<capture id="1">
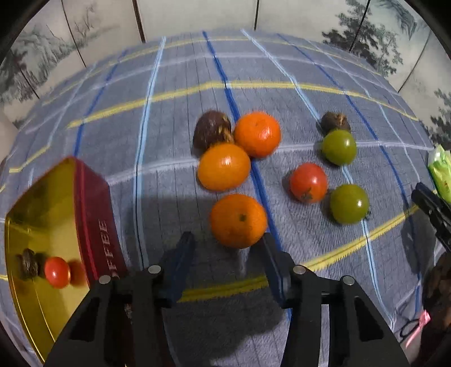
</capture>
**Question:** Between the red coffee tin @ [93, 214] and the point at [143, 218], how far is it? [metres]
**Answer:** 0.043

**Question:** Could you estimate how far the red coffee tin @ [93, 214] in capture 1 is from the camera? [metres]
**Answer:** 0.098

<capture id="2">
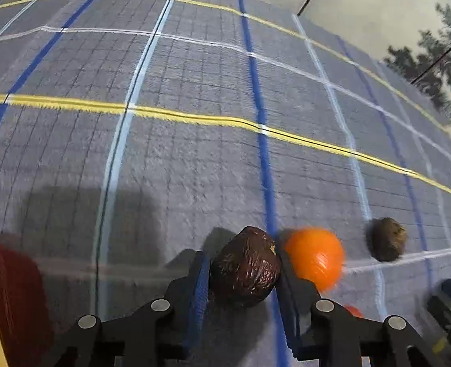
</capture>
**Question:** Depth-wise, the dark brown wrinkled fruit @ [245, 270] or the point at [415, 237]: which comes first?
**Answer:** dark brown wrinkled fruit @ [245, 270]

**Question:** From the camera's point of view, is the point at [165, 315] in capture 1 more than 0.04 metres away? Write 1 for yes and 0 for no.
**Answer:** 1

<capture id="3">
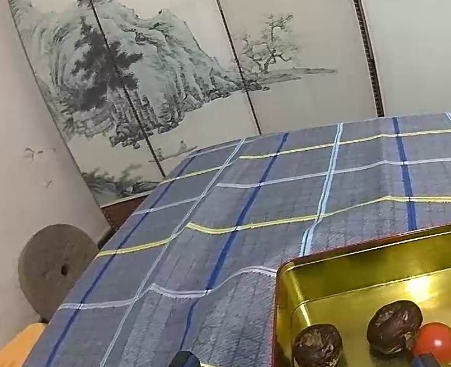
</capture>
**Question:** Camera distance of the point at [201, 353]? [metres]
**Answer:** 0.223

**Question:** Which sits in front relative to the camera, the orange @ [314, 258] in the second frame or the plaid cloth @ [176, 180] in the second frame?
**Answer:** orange

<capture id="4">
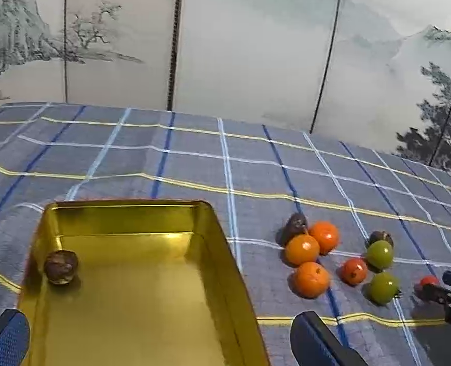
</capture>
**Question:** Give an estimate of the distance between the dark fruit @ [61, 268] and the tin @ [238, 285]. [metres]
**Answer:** 0.161

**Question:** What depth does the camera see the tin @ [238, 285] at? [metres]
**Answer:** 0.255

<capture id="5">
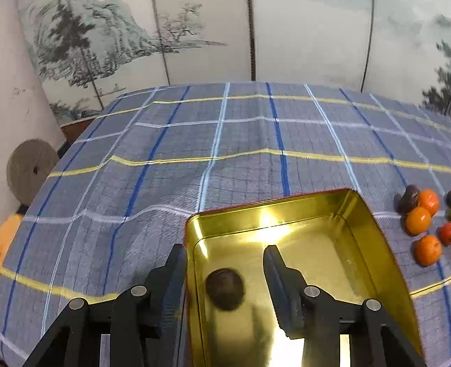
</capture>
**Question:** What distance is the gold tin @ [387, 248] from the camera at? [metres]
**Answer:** 0.144

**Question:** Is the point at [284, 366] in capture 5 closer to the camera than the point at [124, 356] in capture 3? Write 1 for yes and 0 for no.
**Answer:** 1

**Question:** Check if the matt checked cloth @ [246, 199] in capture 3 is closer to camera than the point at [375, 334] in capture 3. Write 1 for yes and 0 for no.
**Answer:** 0

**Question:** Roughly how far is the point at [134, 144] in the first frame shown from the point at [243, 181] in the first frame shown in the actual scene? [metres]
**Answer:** 0.119

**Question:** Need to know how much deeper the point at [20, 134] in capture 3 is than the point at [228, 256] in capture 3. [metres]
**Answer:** 1.144

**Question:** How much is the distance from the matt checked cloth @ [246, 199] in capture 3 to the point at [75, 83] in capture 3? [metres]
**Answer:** 1.329

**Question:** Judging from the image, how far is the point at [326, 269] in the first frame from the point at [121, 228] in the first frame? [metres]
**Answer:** 0.176

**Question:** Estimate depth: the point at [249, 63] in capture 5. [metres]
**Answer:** 0.782

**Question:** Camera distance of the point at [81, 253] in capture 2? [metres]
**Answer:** 0.112

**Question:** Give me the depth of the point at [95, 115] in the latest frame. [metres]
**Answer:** 1.210

